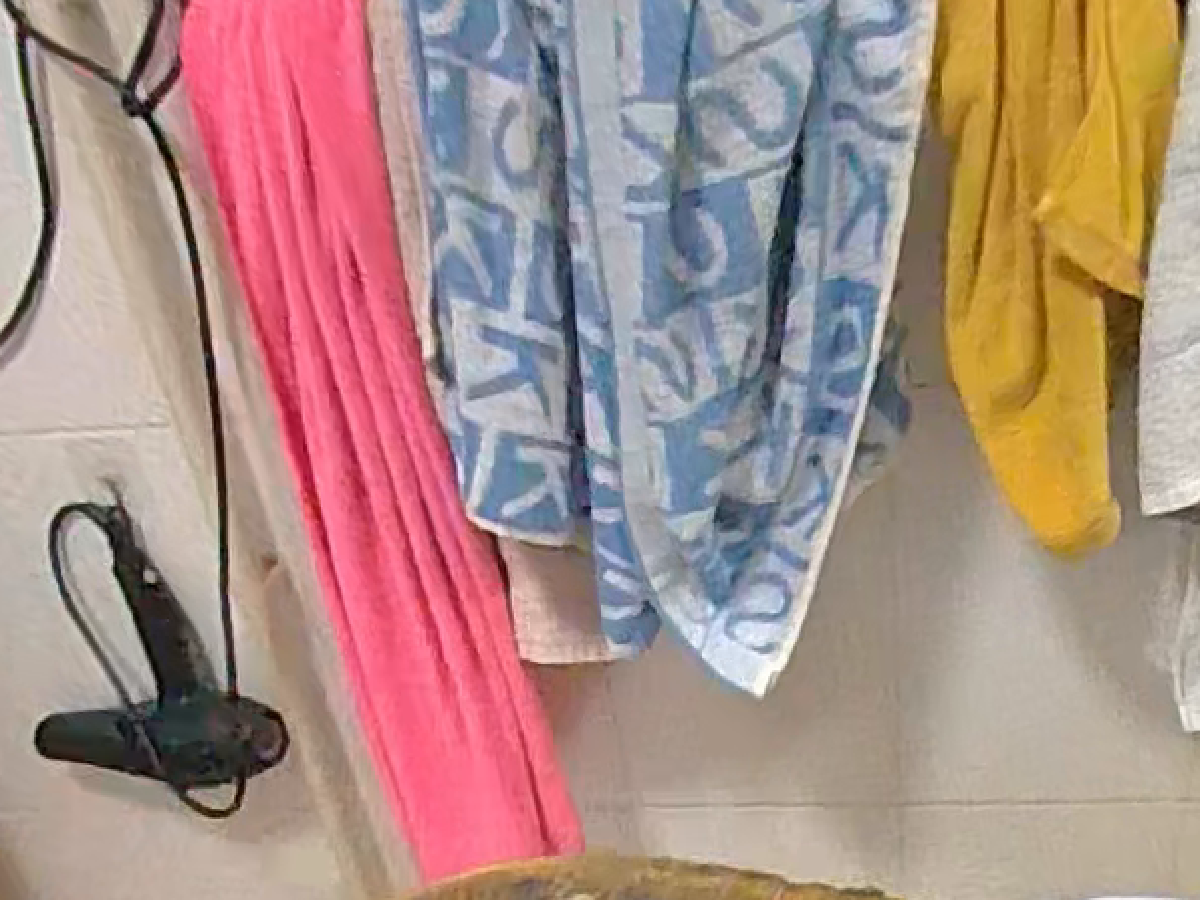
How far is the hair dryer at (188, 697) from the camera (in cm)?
99.4
